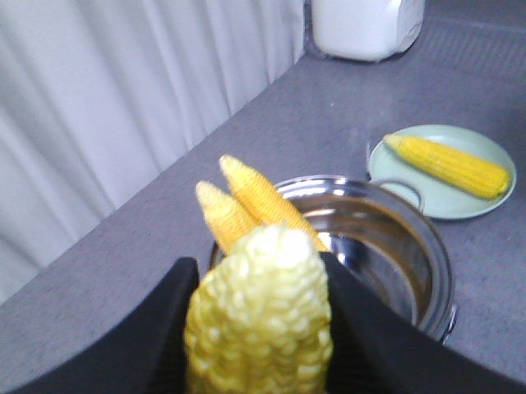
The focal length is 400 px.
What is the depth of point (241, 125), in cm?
80.4
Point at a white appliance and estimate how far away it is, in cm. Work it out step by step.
Position in the image: (370, 30)
Edges: (312, 30), (419, 30)
Size in pixels = 419 - 312 = 107 px
Physical size: about 22.8 cm
Distance from the camera = focal length * physical size / size in pixels = 400 * 22.8 / 107 = 85.2 cm
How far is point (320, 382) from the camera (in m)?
0.098
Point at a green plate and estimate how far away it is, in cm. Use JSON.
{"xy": [446, 201], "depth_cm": 57.9}
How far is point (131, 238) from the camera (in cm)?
63.8
